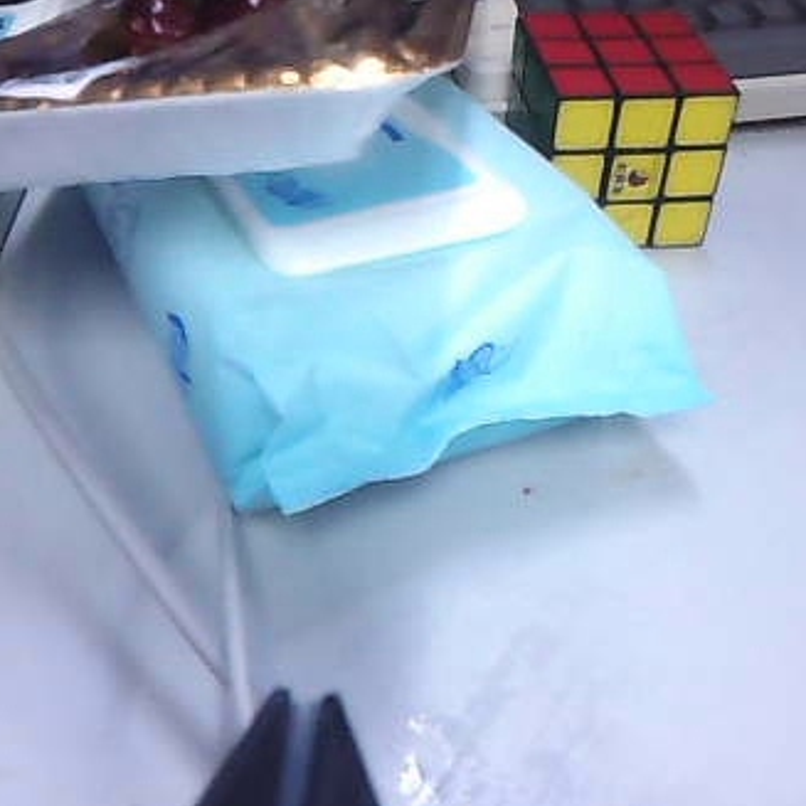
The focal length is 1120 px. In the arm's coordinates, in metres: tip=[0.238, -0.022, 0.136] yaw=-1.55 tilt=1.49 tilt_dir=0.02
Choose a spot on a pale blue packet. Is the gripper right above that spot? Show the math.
Pale blue packet: at (395, 314)
Where the gripper would land: below the image
Offset right in the image ≈ 0.004 m
Offset up in the image ≈ 0.143 m
Image right, in the arm's axes = (cos(yaw), sin(yaw)) = (cos(-1.55), sin(-1.55)) = (0.021, -1.000)
Image up, in the arm's axes = (-sin(yaw), cos(yaw)) = (1.000, 0.021)
Move = offset right · image right + offset up · image up = 0.004 · (0.021, -1.000) + 0.143 · (1.000, 0.021) = (0.143, -0.001) m
Goal = tip + move = (0.238, -0.022) + (0.143, -0.001) = (0.381, -0.023) m
Length of the move = √(0.143² + (-0.001)²) = 0.143 m
Lined up (within 0.02 m)? 0.143 ≥ 0.02, so no
